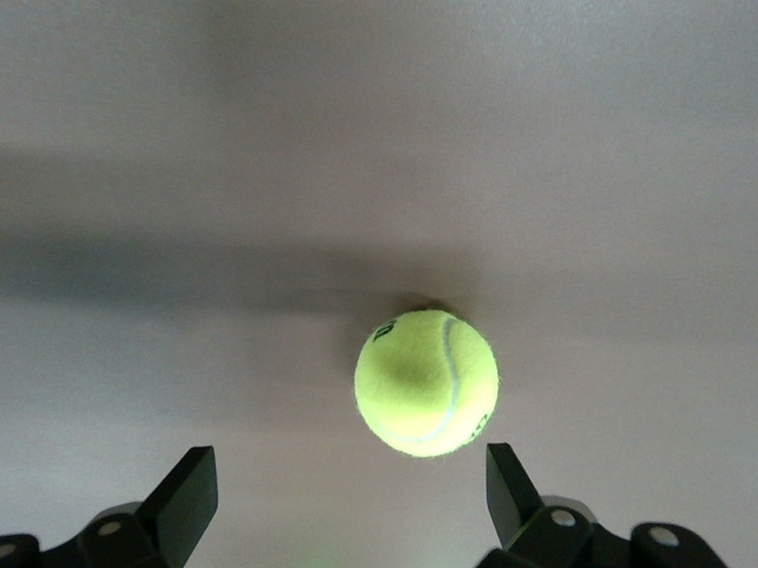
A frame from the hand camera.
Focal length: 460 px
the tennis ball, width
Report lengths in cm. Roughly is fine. 6
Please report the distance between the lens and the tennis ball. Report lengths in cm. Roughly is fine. 19
